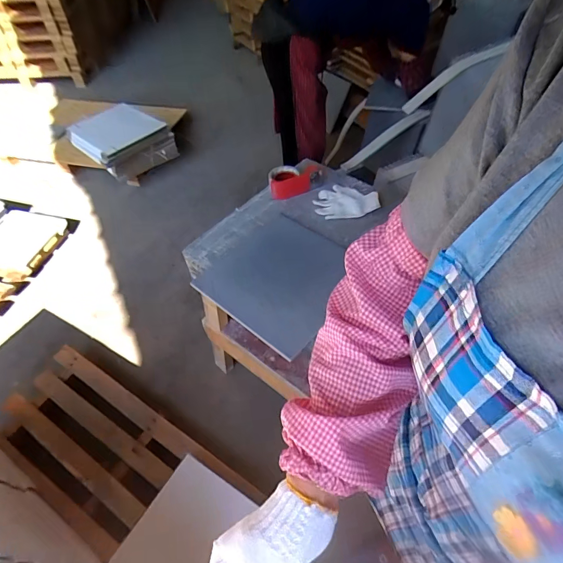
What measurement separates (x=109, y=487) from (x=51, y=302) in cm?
97.7

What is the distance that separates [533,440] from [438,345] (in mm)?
65

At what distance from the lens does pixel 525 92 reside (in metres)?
0.199

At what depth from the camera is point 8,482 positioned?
3.297ft

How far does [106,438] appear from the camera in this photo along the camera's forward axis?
1.214 m

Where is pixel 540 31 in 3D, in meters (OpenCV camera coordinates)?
(0.135, -0.130, 0.198)

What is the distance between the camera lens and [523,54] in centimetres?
20.2

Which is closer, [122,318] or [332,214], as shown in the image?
[332,214]

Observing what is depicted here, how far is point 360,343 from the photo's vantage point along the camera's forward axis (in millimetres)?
336

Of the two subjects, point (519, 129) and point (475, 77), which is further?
point (475, 77)

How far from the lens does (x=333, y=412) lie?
32.7 centimetres

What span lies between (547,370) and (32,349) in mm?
1974

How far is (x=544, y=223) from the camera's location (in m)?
0.183

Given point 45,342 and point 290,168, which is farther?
point 45,342

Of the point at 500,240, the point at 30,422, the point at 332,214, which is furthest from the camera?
the point at 30,422

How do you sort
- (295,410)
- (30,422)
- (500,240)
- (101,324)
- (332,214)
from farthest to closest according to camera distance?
(101,324) → (30,422) → (332,214) → (295,410) → (500,240)

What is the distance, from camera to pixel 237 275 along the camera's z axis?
0.907 m

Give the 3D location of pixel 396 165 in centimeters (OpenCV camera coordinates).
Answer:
(43.6, -44.0, 143.5)

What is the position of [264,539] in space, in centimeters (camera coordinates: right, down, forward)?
(-1.3, 20.0, 29.2)

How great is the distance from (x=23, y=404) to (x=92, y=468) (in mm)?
390

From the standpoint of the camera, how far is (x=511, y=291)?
191mm

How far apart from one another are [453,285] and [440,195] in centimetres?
7.9

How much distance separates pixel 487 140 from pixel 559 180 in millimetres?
56
